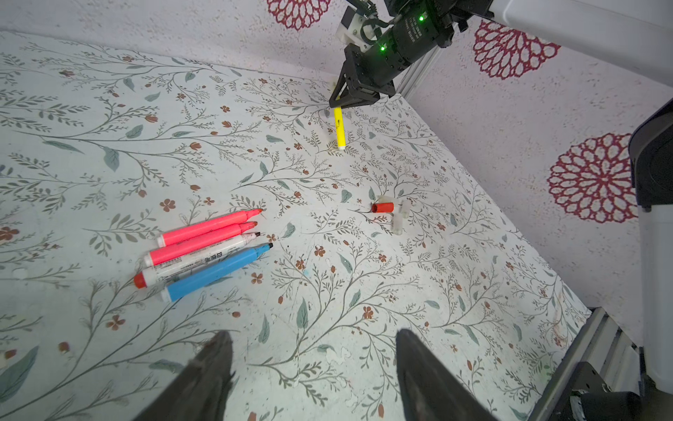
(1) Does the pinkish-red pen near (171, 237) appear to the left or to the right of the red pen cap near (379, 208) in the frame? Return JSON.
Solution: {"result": "left"}
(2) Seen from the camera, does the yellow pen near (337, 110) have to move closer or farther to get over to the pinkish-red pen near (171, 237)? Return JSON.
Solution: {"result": "closer"}
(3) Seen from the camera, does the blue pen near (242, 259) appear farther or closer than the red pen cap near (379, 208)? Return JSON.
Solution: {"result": "closer"}
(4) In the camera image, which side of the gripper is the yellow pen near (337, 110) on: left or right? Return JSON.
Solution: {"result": "right"}
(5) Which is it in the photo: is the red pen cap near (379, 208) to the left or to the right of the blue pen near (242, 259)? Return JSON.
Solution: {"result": "right"}
